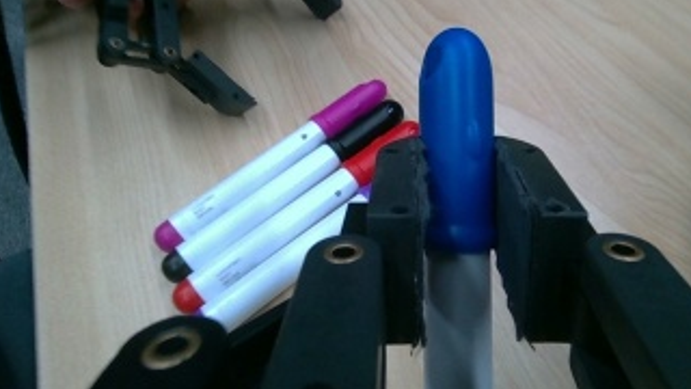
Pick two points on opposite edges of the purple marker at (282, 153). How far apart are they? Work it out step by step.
Physical span ≈ 13.1 cm
Edges: (156, 243), (382, 84)
Span in pixels = sqrt((382 - 156)^2 + (243 - 84)^2) = 276 px
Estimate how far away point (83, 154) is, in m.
0.24
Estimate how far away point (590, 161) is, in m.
0.25
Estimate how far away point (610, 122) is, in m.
0.27
